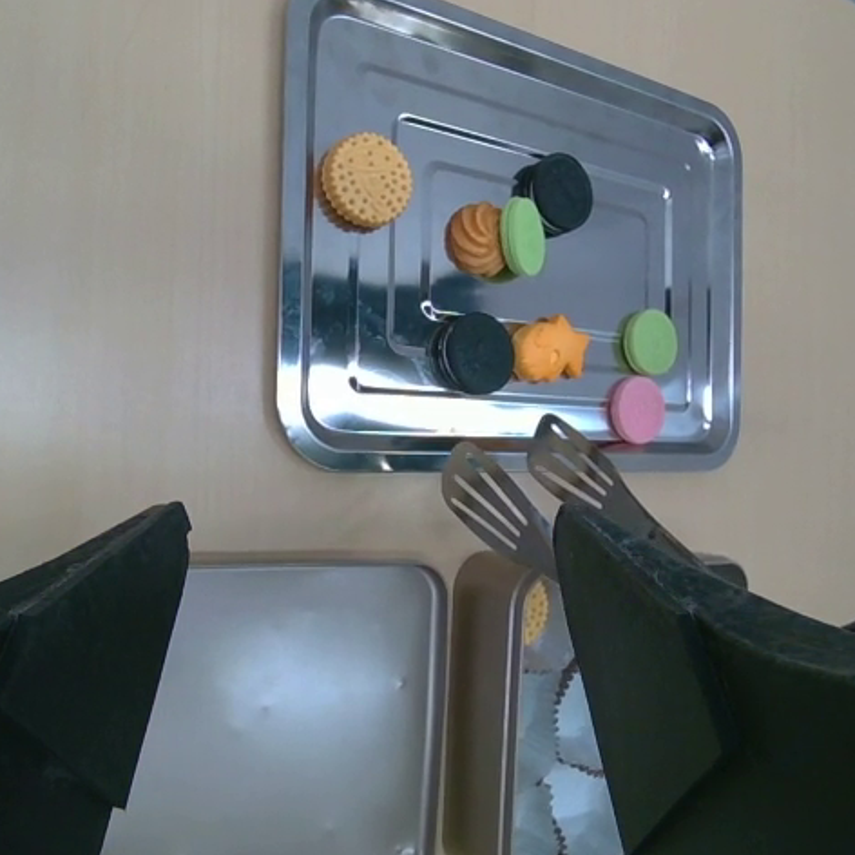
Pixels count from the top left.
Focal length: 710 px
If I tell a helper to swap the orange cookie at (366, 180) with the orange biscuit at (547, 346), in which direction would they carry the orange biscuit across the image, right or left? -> left
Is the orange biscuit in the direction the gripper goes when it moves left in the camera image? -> no
